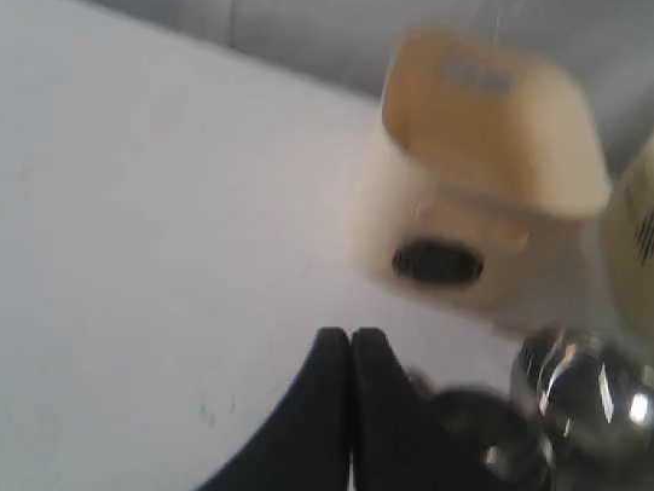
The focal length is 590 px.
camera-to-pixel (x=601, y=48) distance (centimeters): 65.2
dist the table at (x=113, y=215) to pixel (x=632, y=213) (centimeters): 47.5
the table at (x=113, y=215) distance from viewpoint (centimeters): 48.9
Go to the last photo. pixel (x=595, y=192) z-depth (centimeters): 42.3
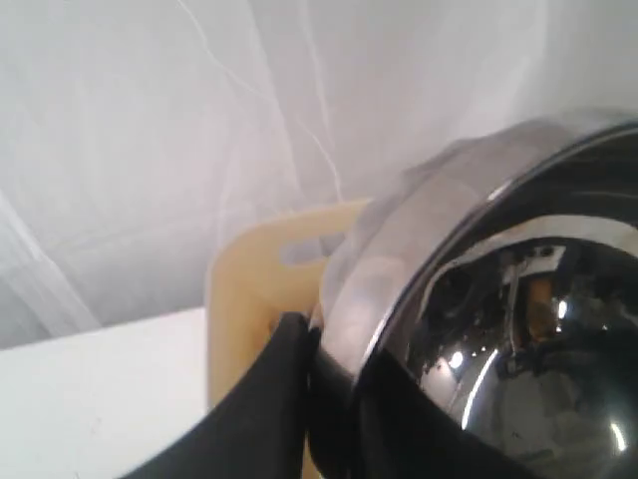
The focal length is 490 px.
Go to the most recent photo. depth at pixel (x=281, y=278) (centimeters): 42.6
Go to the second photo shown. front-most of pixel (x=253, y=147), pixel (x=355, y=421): pixel (x=355, y=421)
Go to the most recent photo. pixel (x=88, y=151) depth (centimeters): 44.1
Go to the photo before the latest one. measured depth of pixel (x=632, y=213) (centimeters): 57.0
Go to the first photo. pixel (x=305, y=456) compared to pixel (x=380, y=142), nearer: pixel (x=305, y=456)
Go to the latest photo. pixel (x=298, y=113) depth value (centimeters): 45.0
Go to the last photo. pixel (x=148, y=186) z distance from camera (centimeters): 47.4
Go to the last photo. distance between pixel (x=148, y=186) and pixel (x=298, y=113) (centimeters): 16.2
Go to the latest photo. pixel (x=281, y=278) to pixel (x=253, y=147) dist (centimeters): 13.0
